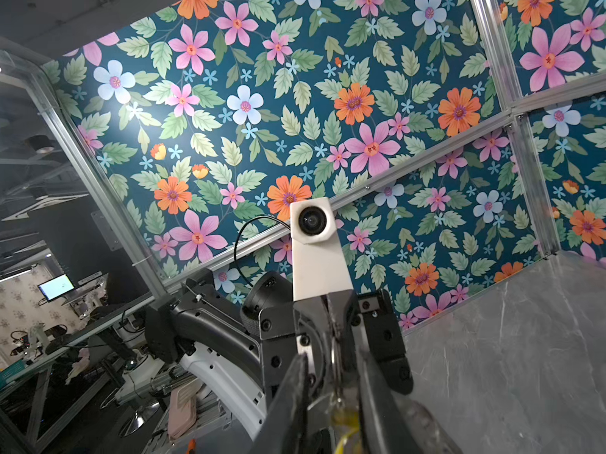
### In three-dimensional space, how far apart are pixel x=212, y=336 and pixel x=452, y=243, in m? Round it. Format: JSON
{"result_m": 0.67}

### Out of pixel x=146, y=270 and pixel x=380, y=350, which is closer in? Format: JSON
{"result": "pixel x=380, y=350"}

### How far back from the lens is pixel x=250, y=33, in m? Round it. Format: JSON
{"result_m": 0.62}

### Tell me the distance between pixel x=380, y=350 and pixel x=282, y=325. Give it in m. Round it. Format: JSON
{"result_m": 0.07}

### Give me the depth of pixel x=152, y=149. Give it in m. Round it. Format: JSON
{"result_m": 0.67}

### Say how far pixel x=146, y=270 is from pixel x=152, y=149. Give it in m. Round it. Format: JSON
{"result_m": 0.29}

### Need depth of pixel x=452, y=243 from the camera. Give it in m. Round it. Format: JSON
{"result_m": 0.71}

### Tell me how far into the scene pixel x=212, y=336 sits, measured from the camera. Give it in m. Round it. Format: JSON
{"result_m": 0.35}

